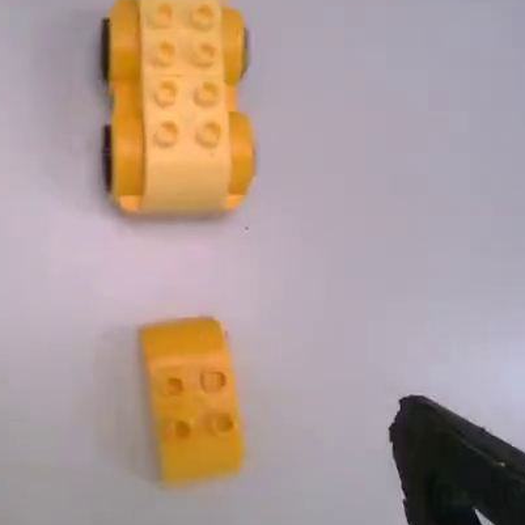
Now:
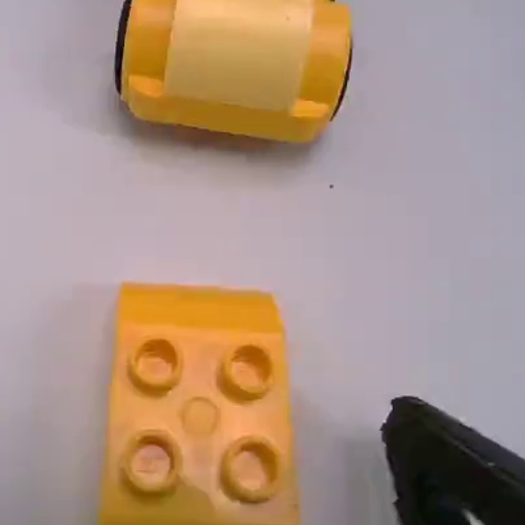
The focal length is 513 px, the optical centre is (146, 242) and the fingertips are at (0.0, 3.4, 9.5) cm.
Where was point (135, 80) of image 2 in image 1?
[124, 198]
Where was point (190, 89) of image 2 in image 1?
[160, 205]
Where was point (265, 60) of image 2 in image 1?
[205, 188]
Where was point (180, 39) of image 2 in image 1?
[151, 179]
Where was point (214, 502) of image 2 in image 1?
[207, 438]
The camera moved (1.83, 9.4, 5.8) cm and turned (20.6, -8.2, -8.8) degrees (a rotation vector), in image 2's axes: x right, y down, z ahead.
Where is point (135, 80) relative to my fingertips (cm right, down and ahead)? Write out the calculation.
In image 1: (124, 198)
Lens distortion: small
With the camera's turn undone = (124, 198) rotated by (-20.6, 8.2, 8.8) degrees = (191, 389)
Parallax in y = 389 - 80 = 309 px
Pixels from centre = 389 - 242 = 147 px
Depth = (focal length × move down - pixels from centre × move ahead) / parallax = (513 × 9.4 - 147 × 5.8) / 309 = (4822.2 - 852.6) / 309 = 3969.6 / 309 = 12.8 cm
Right of the camera = (x - centre x) × depth / focal length = (135 - 146) × 12.8 / 513 = -0.3 cm
Down from the camera = (y - centre y) × depth / focal length = (80 - 242) × 12.8 / 513 = -4.0 cm
Offset = (right, down, depth) - fingertips = (-0.3, -4.0, 12.8) - (0.0, 3.4, 9.5) = (-0.3, -7.4, 3.3) cm
Would closing now pinch that exact spot? no
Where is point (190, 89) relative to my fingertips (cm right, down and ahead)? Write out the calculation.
In image 1: (160, 205)
Lens distortion: small
With the camera's turn undone = (160, 205) rotated by (-20.6, 8.2, 8.8) degrees = (228, 403)
Parallax in y = 403 - 89 = 314 px
Pixels from centre = 403 - 242 = 161 px
Depth = (focal length × move down - pixels from centre × move ahead) / parallax = (513 × 9.4 - 161 × 5.8) / 314 = (4822.2 - 933.8) / 314 = 3888.4 / 314 = 12.4 cm
Right of the camera = (x - centre x) × depth / focal length = (190 - 146) × 12.4 / 513 = 1.1 cm
Down from the camera = (y - centre y) × depth / focal length = (89 - 242) × 12.4 / 513 = -3.7 cm
Offset = (right, down, depth) - fingertips = (1.1, -3.7, 12.4) - (0.0, 3.4, 9.5) = (1.1, -7.1, 2.9) cm
Would closing now pinch that exact spot? no
